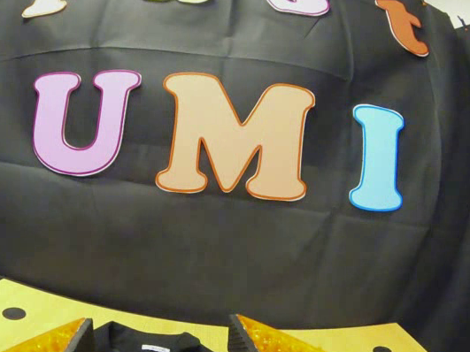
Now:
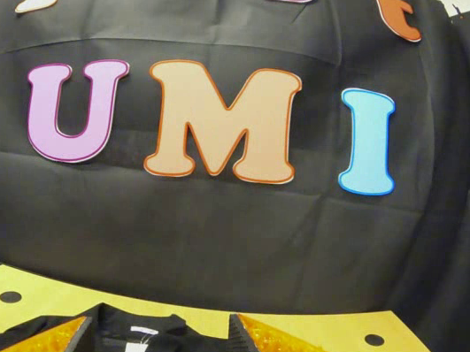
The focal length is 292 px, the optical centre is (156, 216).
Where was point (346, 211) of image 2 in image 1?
[355, 227]
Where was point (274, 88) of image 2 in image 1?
[288, 103]
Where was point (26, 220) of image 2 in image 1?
[31, 234]
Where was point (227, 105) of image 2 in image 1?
[241, 121]
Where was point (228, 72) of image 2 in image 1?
[242, 87]
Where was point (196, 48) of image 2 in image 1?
[210, 60]
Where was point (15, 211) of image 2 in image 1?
[19, 224]
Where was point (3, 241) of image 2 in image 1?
[5, 255]
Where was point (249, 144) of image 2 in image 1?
[262, 161]
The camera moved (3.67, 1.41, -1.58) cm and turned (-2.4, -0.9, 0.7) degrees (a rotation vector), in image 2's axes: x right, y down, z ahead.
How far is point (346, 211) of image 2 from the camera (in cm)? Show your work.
Same point in image 1: (355, 227)
Lens distortion: too large to triangulate
Estimated depth ≈ 61.9 cm
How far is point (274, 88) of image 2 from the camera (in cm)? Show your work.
Same point in image 1: (288, 103)
Lens distortion: too large to triangulate
Estimated depth ≈ 60.4 cm
